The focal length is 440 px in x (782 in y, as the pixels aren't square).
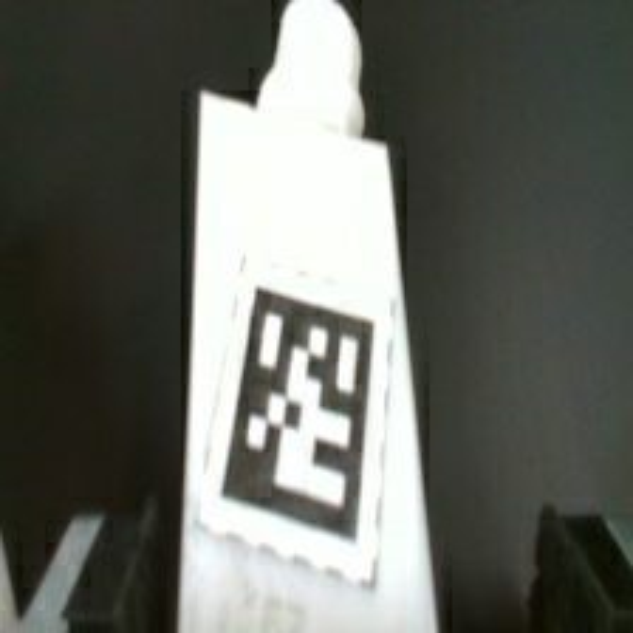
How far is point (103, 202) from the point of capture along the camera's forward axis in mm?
118

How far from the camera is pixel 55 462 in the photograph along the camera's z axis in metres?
0.099

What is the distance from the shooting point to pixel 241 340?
2.73 inches

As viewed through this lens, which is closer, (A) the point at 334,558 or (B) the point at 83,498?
(A) the point at 334,558

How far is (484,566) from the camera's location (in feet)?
0.310

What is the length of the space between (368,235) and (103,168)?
82 mm

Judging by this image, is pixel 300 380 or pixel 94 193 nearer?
pixel 300 380

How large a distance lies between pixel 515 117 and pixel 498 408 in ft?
0.170

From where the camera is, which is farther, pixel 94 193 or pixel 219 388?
pixel 94 193

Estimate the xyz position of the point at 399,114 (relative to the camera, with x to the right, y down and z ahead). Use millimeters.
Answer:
(23, -32, 127)

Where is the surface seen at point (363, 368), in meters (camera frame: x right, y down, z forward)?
(0.006, 0.005, 0.068)

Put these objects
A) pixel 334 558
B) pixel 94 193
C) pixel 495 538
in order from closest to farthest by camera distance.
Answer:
pixel 334 558 < pixel 495 538 < pixel 94 193

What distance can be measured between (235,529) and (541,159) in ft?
0.341

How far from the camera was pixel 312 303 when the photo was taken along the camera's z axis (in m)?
0.071

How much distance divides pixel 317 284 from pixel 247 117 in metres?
0.024

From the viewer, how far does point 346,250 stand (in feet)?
0.244

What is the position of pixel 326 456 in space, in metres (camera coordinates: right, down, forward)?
(0.001, 0.012, 0.065)

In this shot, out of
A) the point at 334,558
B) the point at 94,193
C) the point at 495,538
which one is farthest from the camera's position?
the point at 94,193

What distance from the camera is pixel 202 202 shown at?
7.6 centimetres

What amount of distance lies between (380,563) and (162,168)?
8.9cm

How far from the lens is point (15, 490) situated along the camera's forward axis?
9.7cm

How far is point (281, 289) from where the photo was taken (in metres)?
0.072
